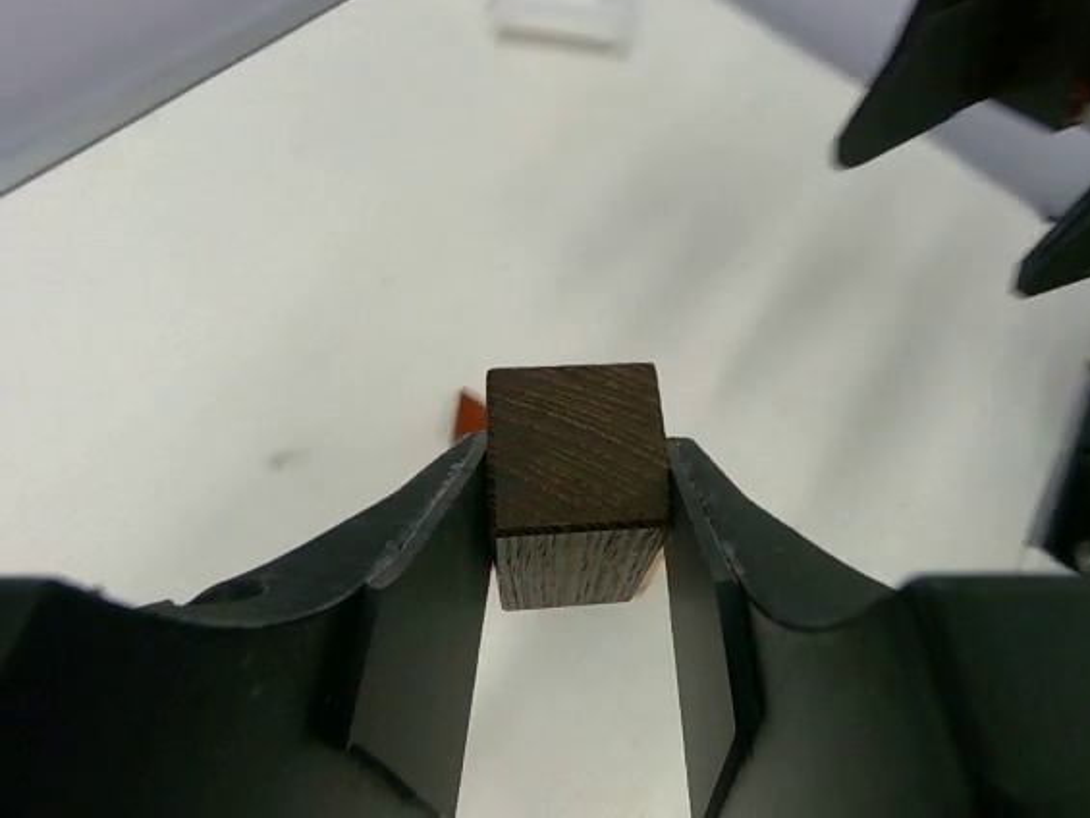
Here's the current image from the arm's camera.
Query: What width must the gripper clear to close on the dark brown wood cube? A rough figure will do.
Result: 3 cm
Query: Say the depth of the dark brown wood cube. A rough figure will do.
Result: 12 cm
